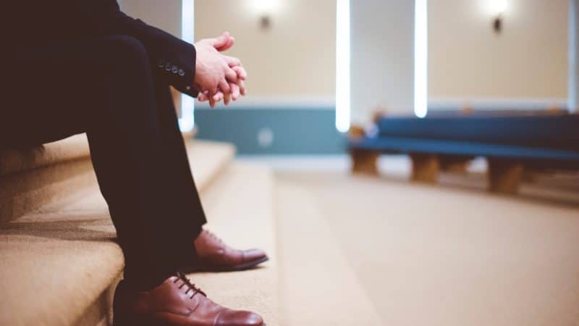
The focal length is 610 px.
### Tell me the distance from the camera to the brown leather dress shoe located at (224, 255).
1.40m.

